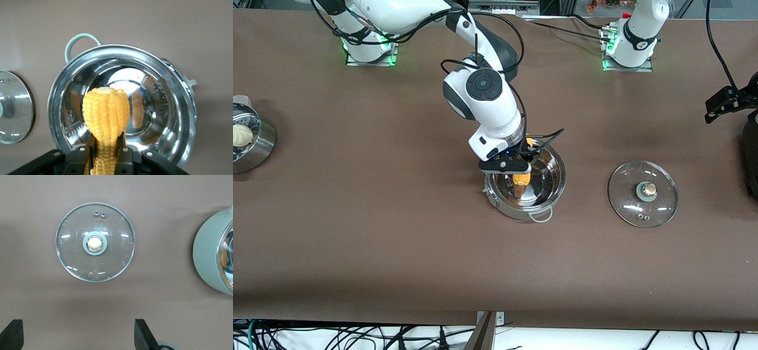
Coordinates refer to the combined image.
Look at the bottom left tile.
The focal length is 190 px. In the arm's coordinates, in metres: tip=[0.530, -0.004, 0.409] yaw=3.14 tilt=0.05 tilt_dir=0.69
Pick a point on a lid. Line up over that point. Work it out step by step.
Lid: at (95, 243)
Where the gripper would land: (93, 256)
Offset right in the picture ≈ 0.008 m
Offset up in the picture ≈ 0.042 m
Picture right, in the arm's axes = (cos(yaw), sin(yaw)) = (cos(3.14), sin(3.14)) = (-1.000, 0.002)
Picture up, in the arm's axes = (-sin(yaw), cos(yaw)) = (-0.002, -1.000)
Move = offset right × picture right + offset up × picture up = 0.008 × (-1.000, 0.002) + 0.042 × (-0.002, -1.000) = (-0.008, -0.042) m
Goal = tip + move = (0.530, -0.004) + (-0.008, -0.042) = (0.522, -0.046) m
Distance to move = √((-0.008)² + (-0.042)²) = 0.043 m
Already lined up (within 0.02 m)? 0.043 ≥ 0.02, so no
